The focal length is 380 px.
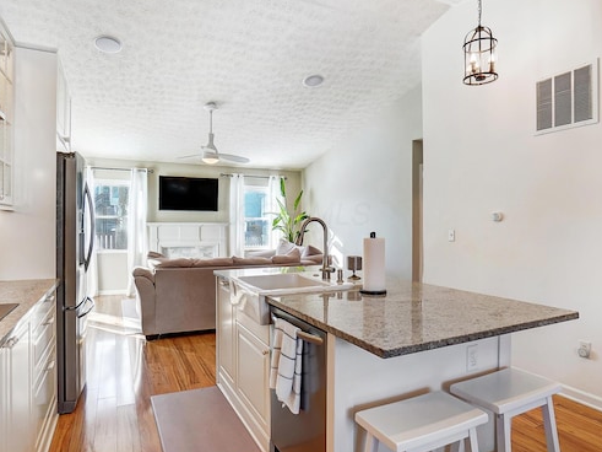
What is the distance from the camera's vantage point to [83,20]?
123 inches

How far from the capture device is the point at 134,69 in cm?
391

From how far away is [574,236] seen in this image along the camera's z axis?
2.75 metres

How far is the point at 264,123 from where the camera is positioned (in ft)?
18.6

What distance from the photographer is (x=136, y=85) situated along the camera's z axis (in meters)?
4.21

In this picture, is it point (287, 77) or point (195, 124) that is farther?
point (195, 124)

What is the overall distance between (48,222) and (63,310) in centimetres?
60

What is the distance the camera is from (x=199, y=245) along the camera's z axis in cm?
722

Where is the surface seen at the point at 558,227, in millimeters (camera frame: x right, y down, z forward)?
(1870, 11, 2844)

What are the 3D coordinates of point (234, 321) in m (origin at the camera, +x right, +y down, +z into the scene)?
(-0.44, 0.63, 2.58)

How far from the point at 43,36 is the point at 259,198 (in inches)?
200

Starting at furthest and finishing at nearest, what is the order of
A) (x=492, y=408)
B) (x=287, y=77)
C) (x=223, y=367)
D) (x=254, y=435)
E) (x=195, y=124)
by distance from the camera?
1. (x=195, y=124)
2. (x=287, y=77)
3. (x=223, y=367)
4. (x=254, y=435)
5. (x=492, y=408)

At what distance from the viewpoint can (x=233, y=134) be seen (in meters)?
5.92

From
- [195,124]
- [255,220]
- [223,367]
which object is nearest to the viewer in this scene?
[223,367]

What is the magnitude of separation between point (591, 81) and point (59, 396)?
416 cm

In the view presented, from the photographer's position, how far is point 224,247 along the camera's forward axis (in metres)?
7.46

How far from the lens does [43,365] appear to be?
201cm

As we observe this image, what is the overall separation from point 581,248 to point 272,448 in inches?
95.2

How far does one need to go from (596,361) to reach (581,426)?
0.47 metres

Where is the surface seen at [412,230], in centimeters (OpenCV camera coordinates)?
(148, 5, 515)

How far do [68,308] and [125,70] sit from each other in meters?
2.57

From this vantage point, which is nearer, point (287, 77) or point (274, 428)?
point (274, 428)

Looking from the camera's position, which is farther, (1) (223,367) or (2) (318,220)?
(1) (223,367)
